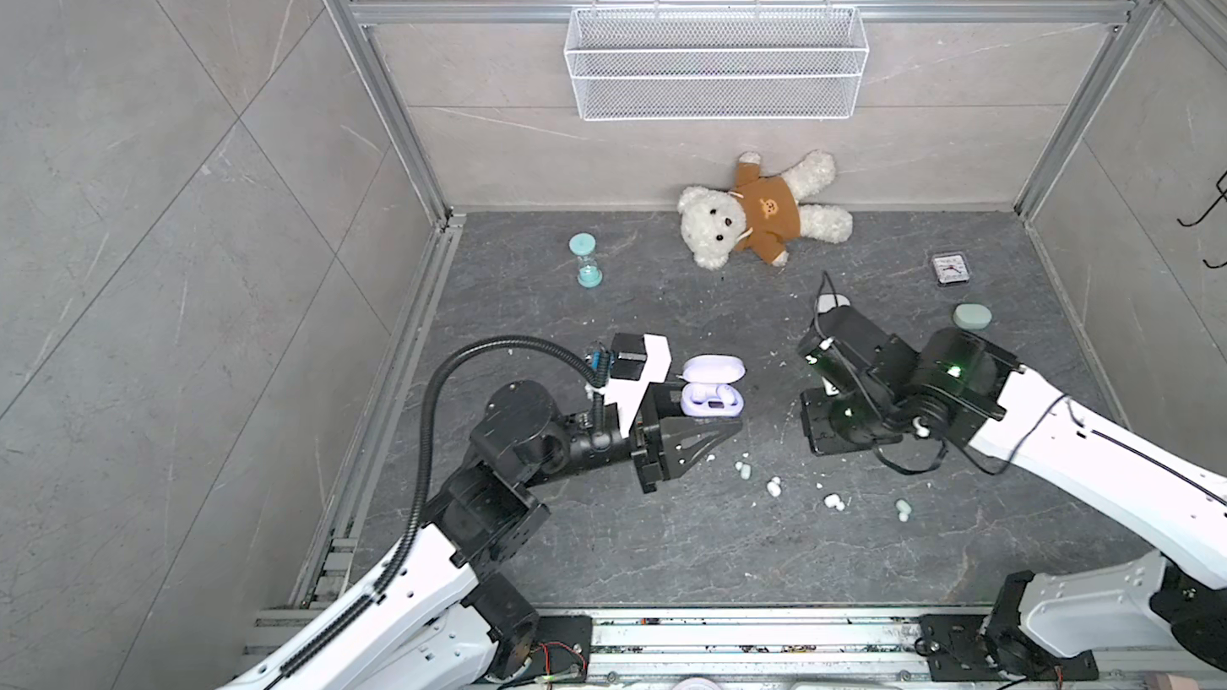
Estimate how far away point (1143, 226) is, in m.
0.970
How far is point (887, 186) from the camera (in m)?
1.234
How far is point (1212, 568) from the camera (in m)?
0.413
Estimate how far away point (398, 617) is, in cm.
46.5
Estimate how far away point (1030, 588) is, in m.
0.660
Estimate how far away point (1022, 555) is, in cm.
82.4
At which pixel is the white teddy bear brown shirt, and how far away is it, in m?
(762, 214), 1.128 m
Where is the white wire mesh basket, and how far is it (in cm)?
(618, 73), 102.1 cm
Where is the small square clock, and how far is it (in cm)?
(950, 268), 111.5 cm
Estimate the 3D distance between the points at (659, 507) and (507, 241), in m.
0.595
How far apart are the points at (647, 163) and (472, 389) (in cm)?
51.3
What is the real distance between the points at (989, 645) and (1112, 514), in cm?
39.1
